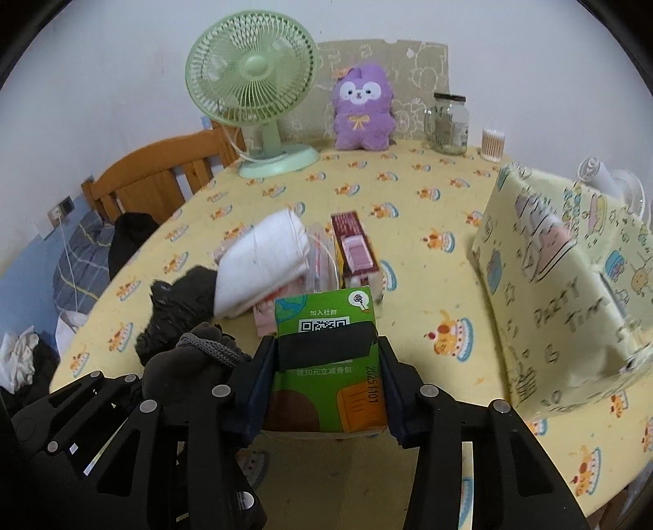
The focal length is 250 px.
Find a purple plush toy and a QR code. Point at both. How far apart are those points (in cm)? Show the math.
Purple plush toy: at (363, 122), depth: about 44.7 cm
QR code: at (309, 324), depth: about 11.5 cm
Difference across the image: about 35.9 cm
Depth difference = 44.7 - 11.5 = 33.2 cm
Total distance = sqrt(difference across the image^2 + depth difference^2) = sqrt(35.9^2 + 33.2^2) = 48.9 cm
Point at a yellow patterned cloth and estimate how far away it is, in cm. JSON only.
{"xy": [418, 201], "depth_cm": 30.2}
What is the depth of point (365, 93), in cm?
42.1
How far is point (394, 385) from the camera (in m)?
0.082
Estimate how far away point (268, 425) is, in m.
0.089
